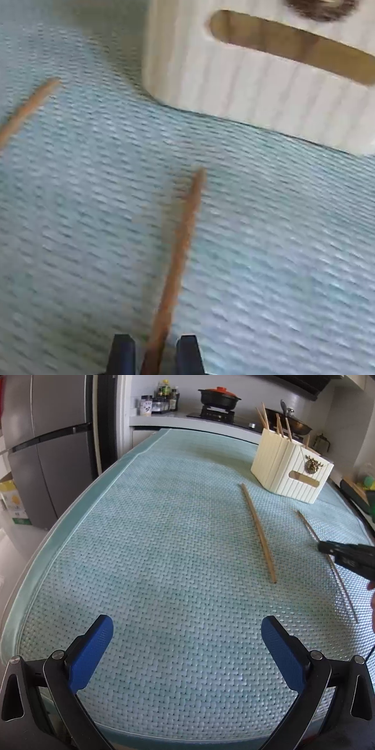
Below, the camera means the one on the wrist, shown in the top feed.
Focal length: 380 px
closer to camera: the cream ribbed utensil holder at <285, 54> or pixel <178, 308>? Pixel <178, 308>
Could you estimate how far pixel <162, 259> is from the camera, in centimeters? 15.0 cm
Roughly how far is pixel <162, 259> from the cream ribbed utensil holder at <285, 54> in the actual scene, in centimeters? 12.4 cm
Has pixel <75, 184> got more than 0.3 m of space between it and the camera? No
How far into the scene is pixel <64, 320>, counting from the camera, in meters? 0.125 m
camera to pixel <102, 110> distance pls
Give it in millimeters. 216 mm
